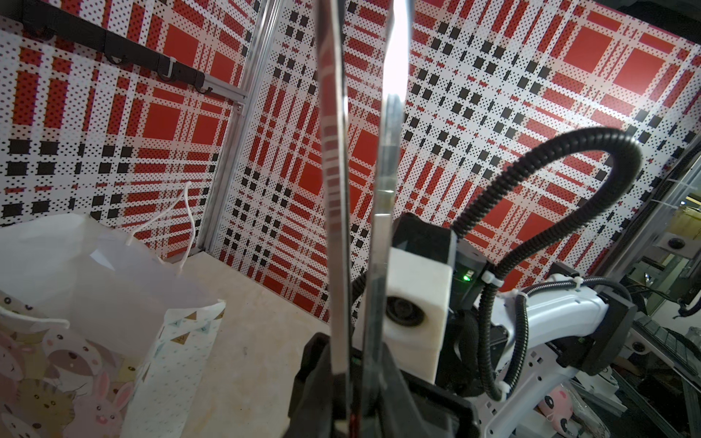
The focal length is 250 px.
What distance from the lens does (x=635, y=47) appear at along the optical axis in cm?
52.3

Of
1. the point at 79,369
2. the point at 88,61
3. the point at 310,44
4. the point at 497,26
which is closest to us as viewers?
the point at 79,369

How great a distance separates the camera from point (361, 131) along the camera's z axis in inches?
26.07

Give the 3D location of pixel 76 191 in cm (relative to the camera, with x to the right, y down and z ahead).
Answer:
(-50.6, -4.2, 44.6)

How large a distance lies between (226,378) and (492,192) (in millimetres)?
550

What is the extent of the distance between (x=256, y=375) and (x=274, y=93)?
0.649 m

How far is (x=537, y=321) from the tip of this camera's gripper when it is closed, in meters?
0.290

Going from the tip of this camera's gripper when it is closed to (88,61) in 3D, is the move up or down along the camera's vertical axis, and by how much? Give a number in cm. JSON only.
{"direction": "up", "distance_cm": 27.1}

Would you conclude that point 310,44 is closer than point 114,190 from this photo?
No

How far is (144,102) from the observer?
473 mm

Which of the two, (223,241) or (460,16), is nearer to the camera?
(460,16)

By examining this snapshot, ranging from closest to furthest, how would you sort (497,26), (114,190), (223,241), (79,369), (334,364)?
(334,364)
(79,369)
(114,190)
(497,26)
(223,241)

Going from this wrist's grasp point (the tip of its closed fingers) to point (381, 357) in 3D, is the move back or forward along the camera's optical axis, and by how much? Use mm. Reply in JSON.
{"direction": "back", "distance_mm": 25}

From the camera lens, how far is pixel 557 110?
0.571 metres

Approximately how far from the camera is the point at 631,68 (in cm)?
53.1

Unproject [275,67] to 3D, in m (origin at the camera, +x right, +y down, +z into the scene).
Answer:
(-0.220, -0.381, 0.675)

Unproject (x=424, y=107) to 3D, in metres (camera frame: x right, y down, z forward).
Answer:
(0.172, -0.258, 0.623)

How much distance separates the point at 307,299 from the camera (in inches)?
30.97

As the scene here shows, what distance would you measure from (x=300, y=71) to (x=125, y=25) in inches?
14.15

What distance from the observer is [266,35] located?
64.3cm

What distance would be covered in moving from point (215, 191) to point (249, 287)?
29.1 cm

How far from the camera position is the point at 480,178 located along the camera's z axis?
2.064ft

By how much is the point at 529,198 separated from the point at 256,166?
74.7 centimetres

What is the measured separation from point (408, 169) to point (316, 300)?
0.469 metres

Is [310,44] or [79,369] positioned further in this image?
[310,44]

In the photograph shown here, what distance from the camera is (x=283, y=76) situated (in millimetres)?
676

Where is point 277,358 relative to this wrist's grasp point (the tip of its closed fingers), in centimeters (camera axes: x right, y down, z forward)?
(-17.5, 24.5, 45.6)
